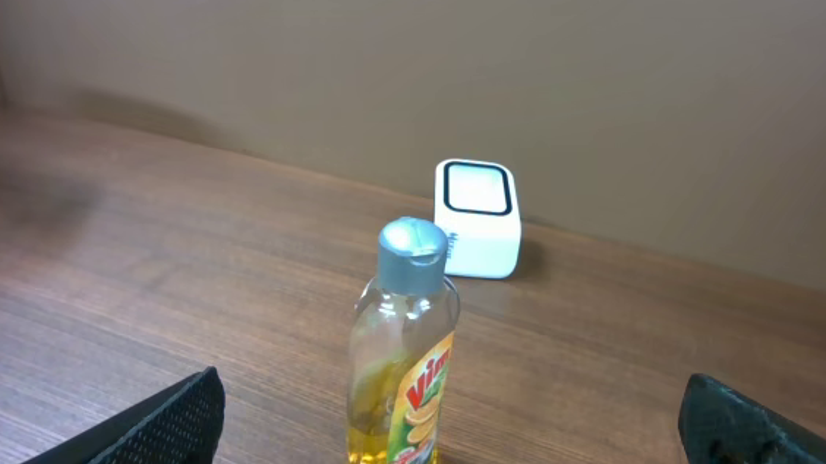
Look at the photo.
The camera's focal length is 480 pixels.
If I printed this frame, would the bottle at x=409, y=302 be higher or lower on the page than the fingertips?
Higher

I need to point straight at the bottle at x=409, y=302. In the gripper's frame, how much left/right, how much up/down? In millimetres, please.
Left by 20 mm / down by 48 mm

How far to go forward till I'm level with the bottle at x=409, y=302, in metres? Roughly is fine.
0.10 m

